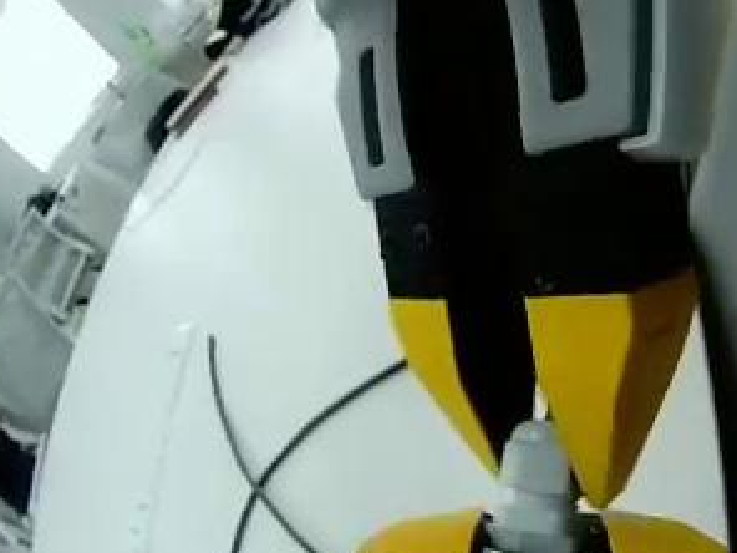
(1) what's the real distance the spot at (143, 227) to the spot at (516, 449)
(A) 1.71 m
(B) 1.08 m
(C) 2.73 m
(D) 4.34 m
Solution: B
(2) Is distance camera to the spot at (347, 207) smaller than 0.8 m?
(A) Yes
(B) No
Solution: A
(3) the camera and the spot at (419, 285) less than 0.043 m apart?
(A) Yes
(B) No
Solution: B
(4) Answer this for the image: the spot at (143, 227) closer to the camera than the spot at (98, 222)?
(A) Yes
(B) No
Solution: A
(5) Estimate depth: the spot at (424, 374).
(A) 0.11 m
(B) 0.19 m
(C) 0.04 m
(D) 0.07 m
Solution: A
(6) Distance of the spot at (227, 317) from the lens?
(A) 0.29 m
(B) 0.59 m
Solution: B
(7) For this image, determine the depth of the spot at (516, 449).
(A) 0.25 m
(B) 0.16 m
(C) 0.10 m
(D) 0.06 m
Solution: C
